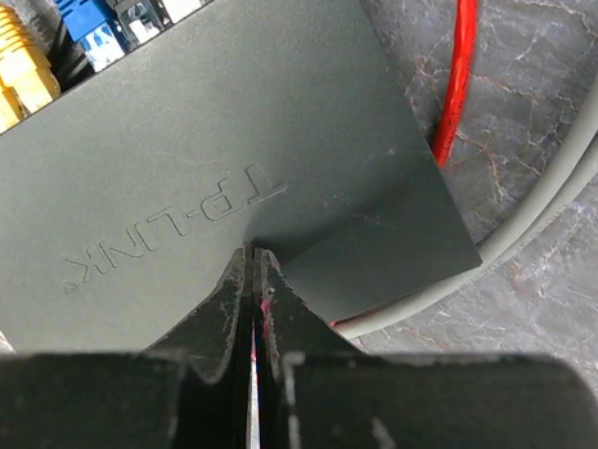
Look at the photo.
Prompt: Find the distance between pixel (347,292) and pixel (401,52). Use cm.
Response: 7.6

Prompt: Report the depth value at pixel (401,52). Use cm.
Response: 15.6

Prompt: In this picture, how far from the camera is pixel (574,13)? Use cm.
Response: 14.7

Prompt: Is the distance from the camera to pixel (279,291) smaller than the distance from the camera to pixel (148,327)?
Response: yes

